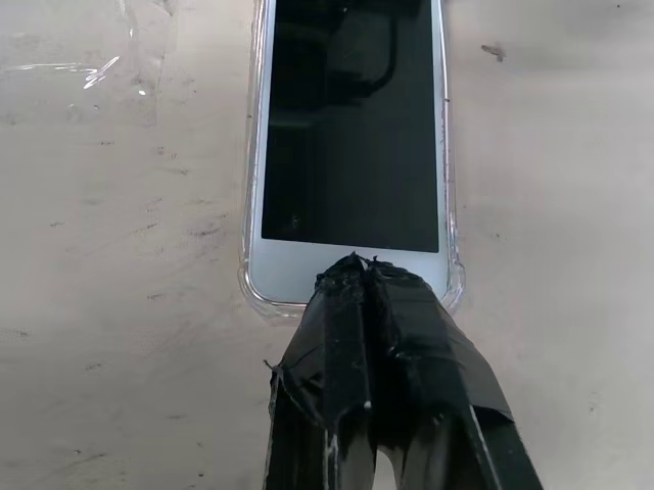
Prompt: How far off is the spot at x=596, y=87 from whoever took this picture? I need it in cm. Roughly is fine.
Response: Looks like 13 centimetres.

Prompt: Quick one: depth of the spot at x=378, y=278? I need it in cm. Roughly is fine.
Response: 8 centimetres from the camera.

Prompt: Looking at this photo, what's the depth of the spot at x=195, y=257? I need it in cm. Roughly is fine.
Response: I'd estimate 11 centimetres.

Prompt: What's the camera's distance to the spot at x=92, y=331? I need it in cm. Roughly is fine.
Response: I'd say 10 centimetres.

Prompt: Tell me how far it is between the spot at x=605, y=170 and the spot at x=378, y=278. I need it in cm. Roughly is fine.
Response: Close to 9 centimetres.

